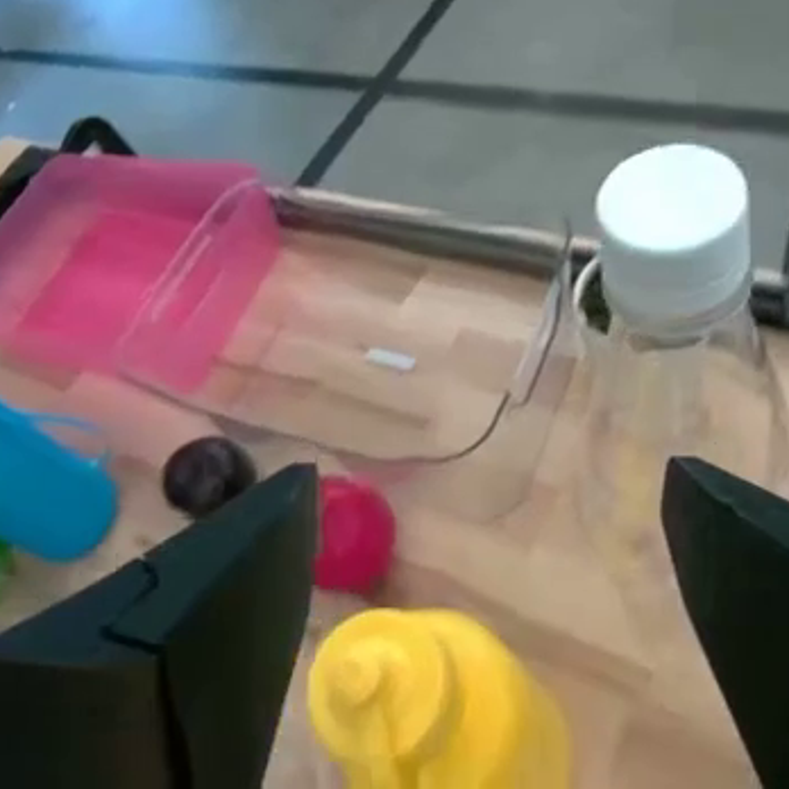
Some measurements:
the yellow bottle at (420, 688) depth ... 22 cm
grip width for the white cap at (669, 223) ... 3 cm
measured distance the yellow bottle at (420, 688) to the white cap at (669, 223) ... 15 cm
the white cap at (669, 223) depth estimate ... 14 cm
